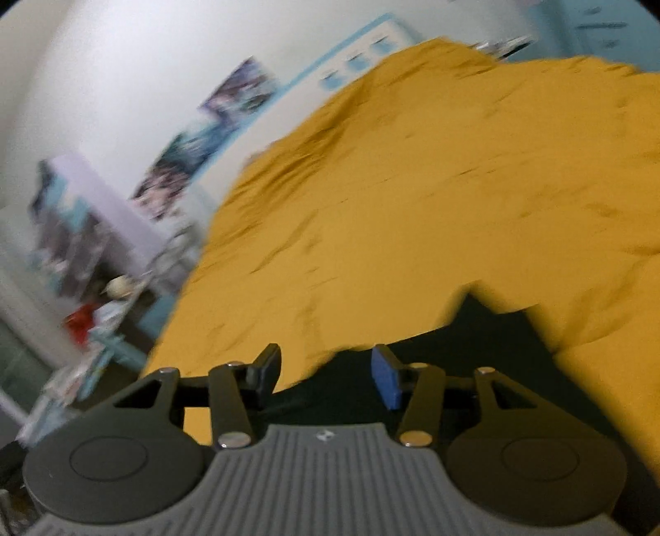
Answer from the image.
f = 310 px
Could you estimate how far pixel [323, 80] is from the camera (feet)? Number only. 5.0
how far away is pixel [85, 325] from the camera in this shot
(Unit: feet) Number only. 7.1
How far is pixel [77, 284] to pixel [187, 45] (feet)? Number only. 7.8
Compute the depth difference, pixel [77, 284] minus pixel [281, 128]. (Unit: feet) Number only. 1.9
Which has the larger distance to the camera, pixel [577, 302] or pixel [187, 45]? pixel [187, 45]
Between pixel [577, 302] and pixel [281, 128], how far is it (feet)? Number only. 6.0
How far is pixel [433, 104] from where the picture was taken (feet)? Number only. 2.9
